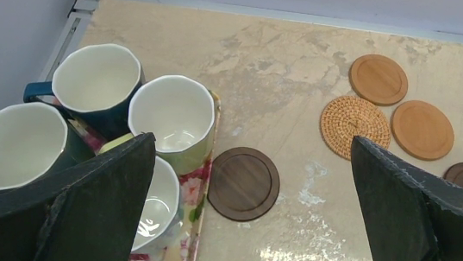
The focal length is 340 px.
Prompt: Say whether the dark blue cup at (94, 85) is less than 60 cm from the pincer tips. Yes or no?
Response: Yes.

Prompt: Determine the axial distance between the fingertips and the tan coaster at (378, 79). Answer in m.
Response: About 0.269 m, forward only.

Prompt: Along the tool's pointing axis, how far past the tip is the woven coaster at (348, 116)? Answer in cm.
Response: About 20.4 cm, forward only.

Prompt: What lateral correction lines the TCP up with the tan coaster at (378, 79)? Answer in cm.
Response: Best guess: 17.3 cm right.

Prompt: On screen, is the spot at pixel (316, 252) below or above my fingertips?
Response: The spot at pixel (316, 252) appears below the fingertips in the photo.

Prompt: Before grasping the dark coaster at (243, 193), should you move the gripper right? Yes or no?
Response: No.

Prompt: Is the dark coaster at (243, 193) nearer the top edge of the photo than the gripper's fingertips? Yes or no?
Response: No.

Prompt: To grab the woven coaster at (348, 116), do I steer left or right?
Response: Right, that's it.

